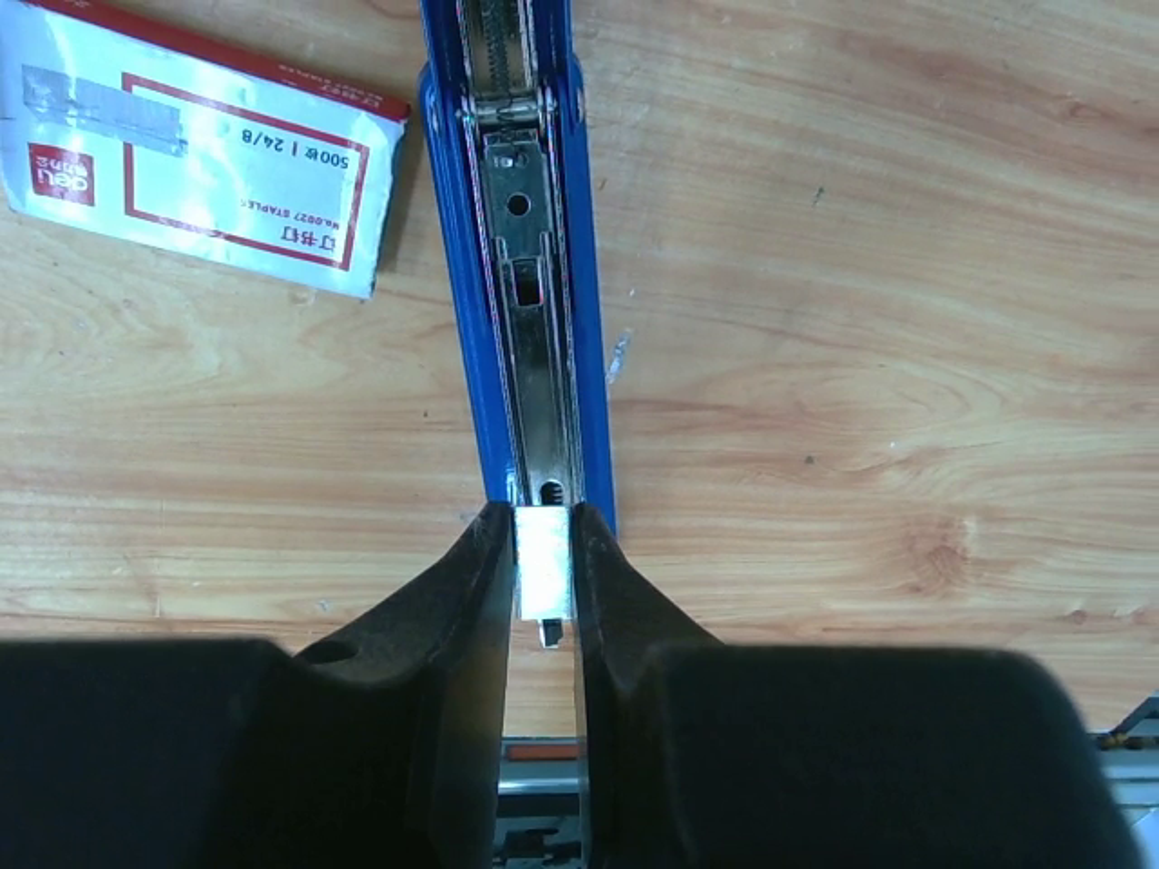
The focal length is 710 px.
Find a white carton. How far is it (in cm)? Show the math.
Position in the image: (154, 134)
Opposite edges: (160, 247), (212, 40)
Span in the image = √((212 − 160)² + (247 − 40)²) = 213 px
Real span ≈ 4.1 cm
Distance = focal length × real span / span in the image = 710 × 4.1 / 213 = 13.7 cm
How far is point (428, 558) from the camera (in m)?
0.218
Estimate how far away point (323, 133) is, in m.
0.131
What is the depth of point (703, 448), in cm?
20.5
